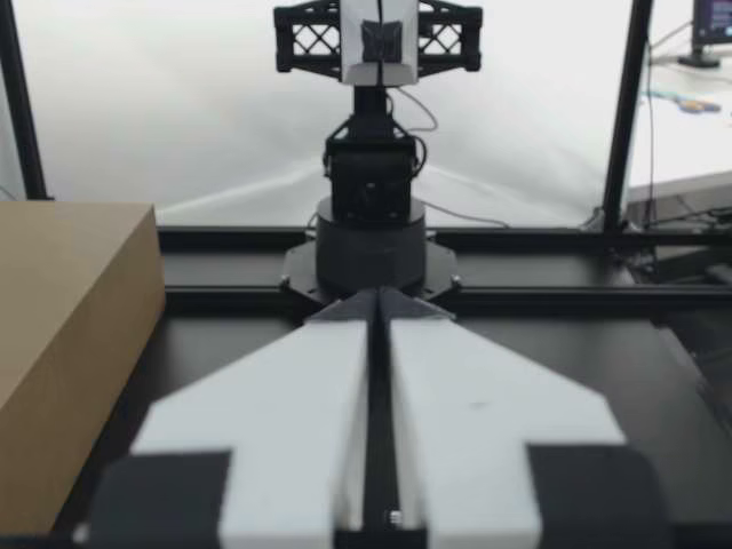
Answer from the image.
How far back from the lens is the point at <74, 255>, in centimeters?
About 62.3 cm

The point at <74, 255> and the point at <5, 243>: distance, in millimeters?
About 71 mm

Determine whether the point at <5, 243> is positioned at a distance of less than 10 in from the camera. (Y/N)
N

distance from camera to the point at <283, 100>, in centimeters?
About 101.1 cm

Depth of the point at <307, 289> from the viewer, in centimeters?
About 78.8 cm

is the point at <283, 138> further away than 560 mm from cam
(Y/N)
Y

